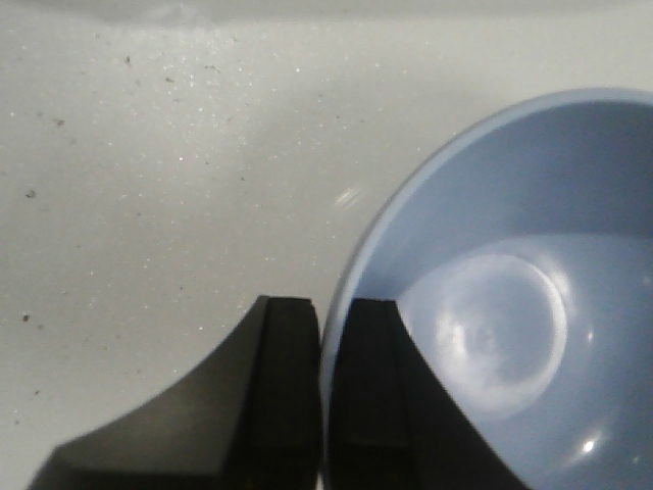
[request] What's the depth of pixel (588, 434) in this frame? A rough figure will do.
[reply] Somewhere near 6 inches.
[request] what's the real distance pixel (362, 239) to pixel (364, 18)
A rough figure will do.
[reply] Somewhere around 3 inches.
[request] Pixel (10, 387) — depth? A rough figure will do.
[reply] Somewhere near 6 inches.
